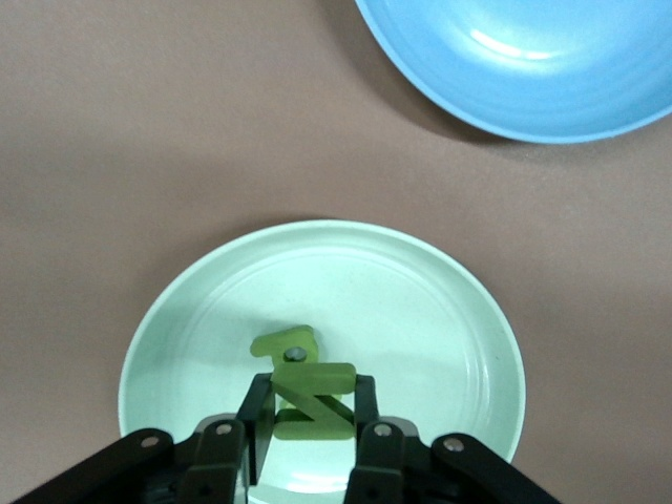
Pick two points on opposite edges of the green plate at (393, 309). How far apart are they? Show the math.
True size ≈ 17.4 cm
Edges: (140, 324), (517, 345)
Size in the image = √((517 - 140)² + (345 - 324)²) = 378 px
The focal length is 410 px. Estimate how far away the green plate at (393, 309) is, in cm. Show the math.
Distance = focal length · true size / size in the image = 410 · 17.4 / 378 = 18.9 cm
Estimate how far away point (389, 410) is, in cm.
22.0
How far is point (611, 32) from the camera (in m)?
0.185
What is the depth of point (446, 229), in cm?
20.6
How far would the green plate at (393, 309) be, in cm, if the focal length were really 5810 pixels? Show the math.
Distance = focal length · true size / size in the image = 5810 · 17.4 / 378 = 267.4 cm
